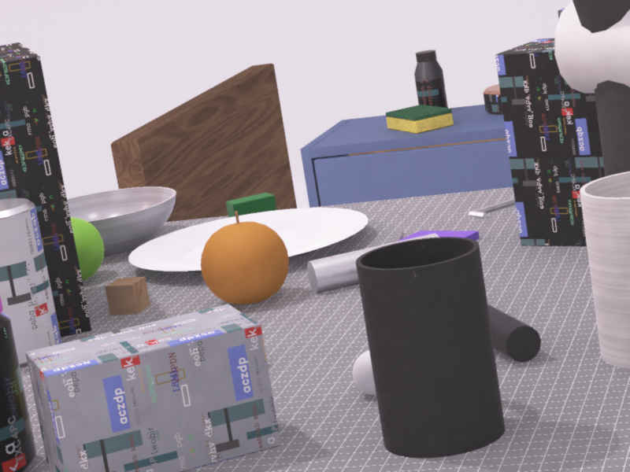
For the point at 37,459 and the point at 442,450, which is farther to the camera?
the point at 37,459

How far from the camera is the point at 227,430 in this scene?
1.114 m

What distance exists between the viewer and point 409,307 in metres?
1.045

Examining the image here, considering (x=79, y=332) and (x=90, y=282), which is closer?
(x=79, y=332)

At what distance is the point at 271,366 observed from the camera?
1304 mm

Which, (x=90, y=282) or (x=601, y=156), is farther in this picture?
(x=90, y=282)

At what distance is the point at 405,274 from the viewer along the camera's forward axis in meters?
1.041

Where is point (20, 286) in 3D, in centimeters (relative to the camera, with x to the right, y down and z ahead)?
(-22.4, 3.9, 139.4)

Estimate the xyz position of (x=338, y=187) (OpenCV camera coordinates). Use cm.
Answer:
(3.3, -6.9, 261.9)

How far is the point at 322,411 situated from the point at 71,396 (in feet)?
0.596

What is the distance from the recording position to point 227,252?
4.787 ft

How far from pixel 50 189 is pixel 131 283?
0.370 ft

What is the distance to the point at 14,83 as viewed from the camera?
143.8cm

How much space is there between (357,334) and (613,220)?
0.268m

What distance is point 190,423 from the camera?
1.106m

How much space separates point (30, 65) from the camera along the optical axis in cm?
143.9

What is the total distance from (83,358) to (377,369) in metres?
0.177
